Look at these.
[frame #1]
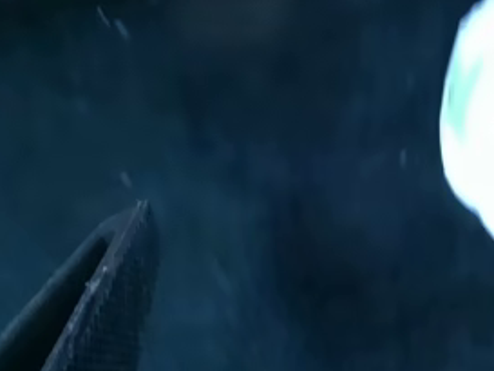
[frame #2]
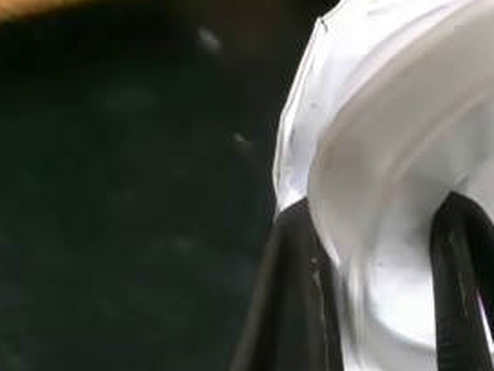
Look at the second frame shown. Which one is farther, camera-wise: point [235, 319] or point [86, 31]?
point [235, 319]
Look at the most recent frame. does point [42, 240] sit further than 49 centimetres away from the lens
no
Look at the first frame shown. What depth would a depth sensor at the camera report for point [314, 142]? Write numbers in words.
twenty-two centimetres
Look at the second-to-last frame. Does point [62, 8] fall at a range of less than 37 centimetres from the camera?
yes
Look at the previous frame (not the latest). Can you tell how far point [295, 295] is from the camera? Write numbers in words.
twenty-three centimetres
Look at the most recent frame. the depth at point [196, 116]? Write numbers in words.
twenty-three centimetres
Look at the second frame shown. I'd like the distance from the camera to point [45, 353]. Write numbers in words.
twenty-five centimetres
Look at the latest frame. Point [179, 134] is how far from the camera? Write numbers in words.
twenty-four centimetres
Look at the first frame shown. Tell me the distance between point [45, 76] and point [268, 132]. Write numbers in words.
eight centimetres
